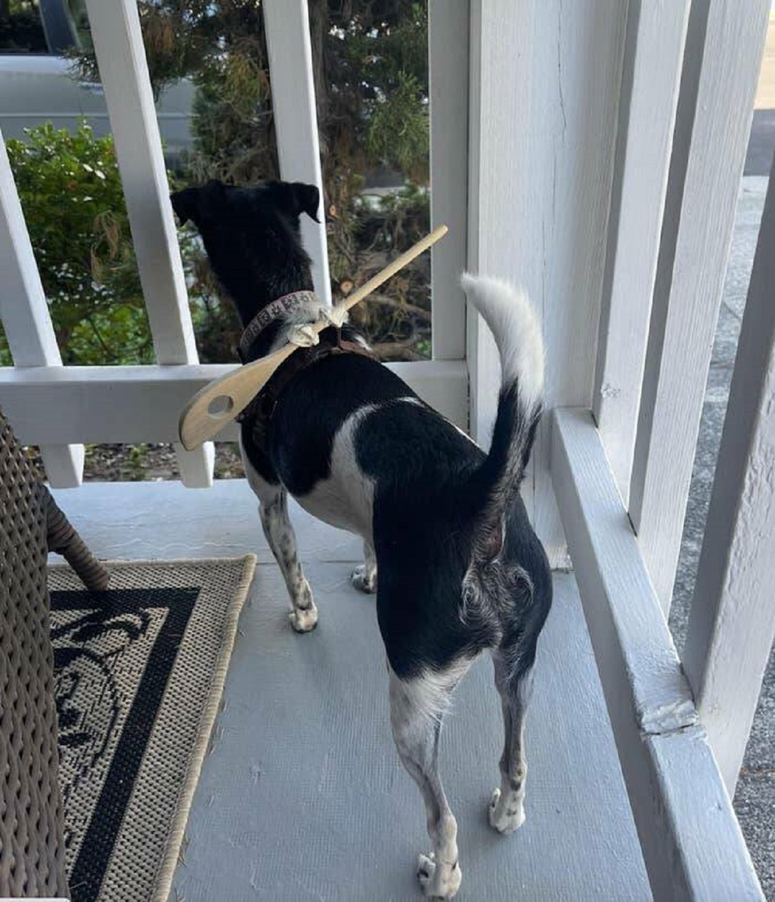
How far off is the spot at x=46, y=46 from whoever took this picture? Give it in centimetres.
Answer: 127.9
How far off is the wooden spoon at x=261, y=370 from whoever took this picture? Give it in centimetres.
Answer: 98.9
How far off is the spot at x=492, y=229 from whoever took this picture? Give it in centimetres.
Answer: 108.0
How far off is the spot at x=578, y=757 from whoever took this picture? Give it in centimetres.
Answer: 103.2
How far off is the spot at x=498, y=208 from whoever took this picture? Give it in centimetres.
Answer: 107.1
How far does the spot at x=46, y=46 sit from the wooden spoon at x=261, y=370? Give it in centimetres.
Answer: 53.2
